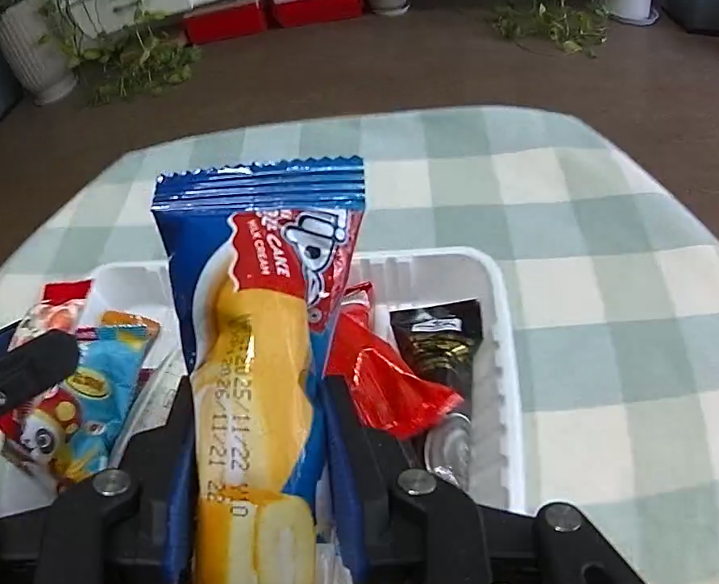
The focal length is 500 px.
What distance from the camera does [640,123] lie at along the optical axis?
3.823 feet

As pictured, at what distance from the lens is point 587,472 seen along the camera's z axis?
0.723 ft

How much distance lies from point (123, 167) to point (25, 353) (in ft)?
1.127

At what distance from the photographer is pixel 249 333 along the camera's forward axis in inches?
3.81

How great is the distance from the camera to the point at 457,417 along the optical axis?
0.703ft

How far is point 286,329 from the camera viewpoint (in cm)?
10.0

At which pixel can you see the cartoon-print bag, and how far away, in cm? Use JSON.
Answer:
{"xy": [80, 422], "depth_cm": 21.0}

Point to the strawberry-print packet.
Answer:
[51,316]

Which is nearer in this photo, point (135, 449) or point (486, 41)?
point (135, 449)

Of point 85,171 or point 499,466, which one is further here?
point 85,171

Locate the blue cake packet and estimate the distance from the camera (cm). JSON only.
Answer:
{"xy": [268, 375], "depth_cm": 9.3}

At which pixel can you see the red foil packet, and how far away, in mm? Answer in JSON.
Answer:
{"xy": [381, 375], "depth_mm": 212}

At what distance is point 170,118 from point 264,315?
160.7cm

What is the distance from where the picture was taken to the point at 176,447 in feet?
0.270

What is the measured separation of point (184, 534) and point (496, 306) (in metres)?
0.211

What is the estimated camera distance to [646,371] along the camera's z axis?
0.809ft

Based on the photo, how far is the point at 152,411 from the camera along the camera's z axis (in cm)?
22.9

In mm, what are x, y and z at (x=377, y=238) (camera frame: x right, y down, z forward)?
(13, -36, 337)

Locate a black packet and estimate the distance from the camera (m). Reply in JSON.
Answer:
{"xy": [445, 344], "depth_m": 0.246}

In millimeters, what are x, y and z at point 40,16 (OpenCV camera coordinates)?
(-1288, -1171, 1511)

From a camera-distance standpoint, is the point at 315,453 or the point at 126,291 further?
the point at 126,291

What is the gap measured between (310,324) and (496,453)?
0.464 ft
